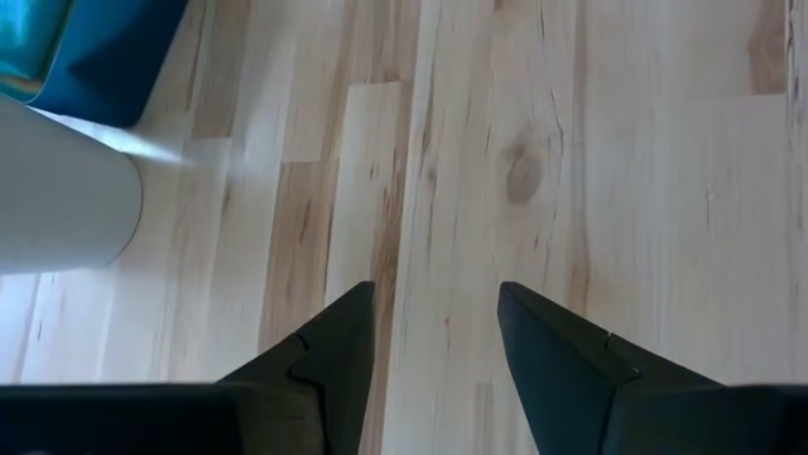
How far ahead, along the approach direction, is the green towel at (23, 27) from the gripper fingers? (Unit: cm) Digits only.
19.8
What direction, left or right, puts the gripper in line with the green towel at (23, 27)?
left
